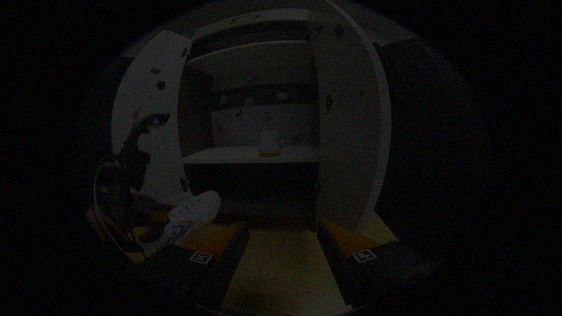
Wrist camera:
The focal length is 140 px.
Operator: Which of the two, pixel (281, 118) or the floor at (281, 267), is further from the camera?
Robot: Pixel (281, 118), I'd say.
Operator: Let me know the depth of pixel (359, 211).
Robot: Looks like 14.9cm.
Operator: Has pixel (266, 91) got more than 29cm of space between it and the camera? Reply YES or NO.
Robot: YES
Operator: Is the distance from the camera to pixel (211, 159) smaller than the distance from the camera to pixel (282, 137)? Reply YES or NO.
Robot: YES
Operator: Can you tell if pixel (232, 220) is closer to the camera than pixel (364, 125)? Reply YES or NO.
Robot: NO
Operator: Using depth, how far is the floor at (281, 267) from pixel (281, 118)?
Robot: Best guess: 65.5cm.
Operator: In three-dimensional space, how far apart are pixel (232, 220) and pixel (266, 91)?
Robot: Best guess: 67.0cm.
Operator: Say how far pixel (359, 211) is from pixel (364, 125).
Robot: Around 12.1cm, point to point.
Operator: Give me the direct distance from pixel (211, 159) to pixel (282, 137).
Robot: They're about 35.3cm apart.
